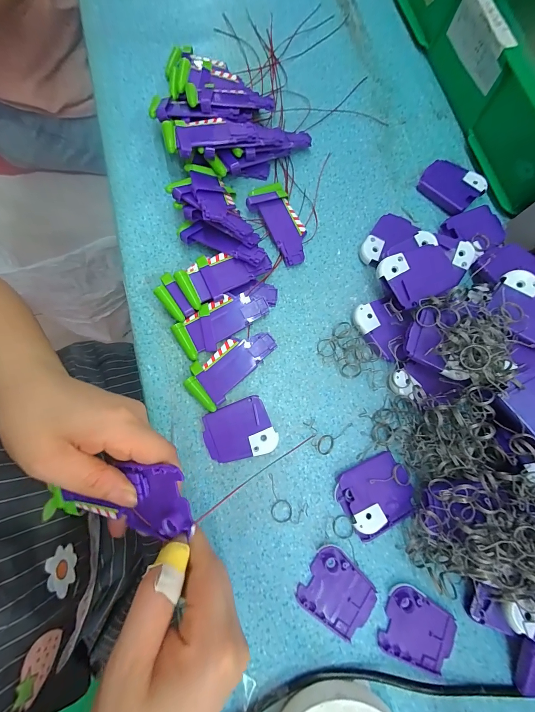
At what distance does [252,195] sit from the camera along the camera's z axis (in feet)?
1.02

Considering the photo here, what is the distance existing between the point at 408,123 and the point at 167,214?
295mm

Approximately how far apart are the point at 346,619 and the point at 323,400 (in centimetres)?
18.1

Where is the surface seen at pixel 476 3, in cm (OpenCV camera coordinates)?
(20.0, -33.8, 29.0)

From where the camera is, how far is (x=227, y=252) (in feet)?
0.95

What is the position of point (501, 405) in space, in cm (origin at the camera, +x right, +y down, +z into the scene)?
(18.9, 4.0, 24.5)

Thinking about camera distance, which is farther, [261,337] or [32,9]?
[32,9]

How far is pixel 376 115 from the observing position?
0.35 m

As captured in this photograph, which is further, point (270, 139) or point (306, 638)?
point (270, 139)

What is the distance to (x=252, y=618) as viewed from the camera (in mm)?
250

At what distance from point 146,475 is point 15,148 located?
2.365ft

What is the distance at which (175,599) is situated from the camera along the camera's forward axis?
16.7 centimetres

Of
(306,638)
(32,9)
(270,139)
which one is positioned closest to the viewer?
(306,638)

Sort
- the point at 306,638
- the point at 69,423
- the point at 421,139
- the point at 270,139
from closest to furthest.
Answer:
the point at 69,423, the point at 306,638, the point at 270,139, the point at 421,139

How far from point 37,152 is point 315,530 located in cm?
79.8

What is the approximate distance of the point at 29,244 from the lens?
30.96 inches

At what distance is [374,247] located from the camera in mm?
308

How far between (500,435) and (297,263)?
0.24 meters

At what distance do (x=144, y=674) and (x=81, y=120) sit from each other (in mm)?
748

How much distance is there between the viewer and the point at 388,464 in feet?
0.89

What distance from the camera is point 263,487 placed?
271 mm

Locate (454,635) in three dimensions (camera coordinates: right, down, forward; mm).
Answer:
(156, 233, 252)

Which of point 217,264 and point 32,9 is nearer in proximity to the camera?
point 217,264
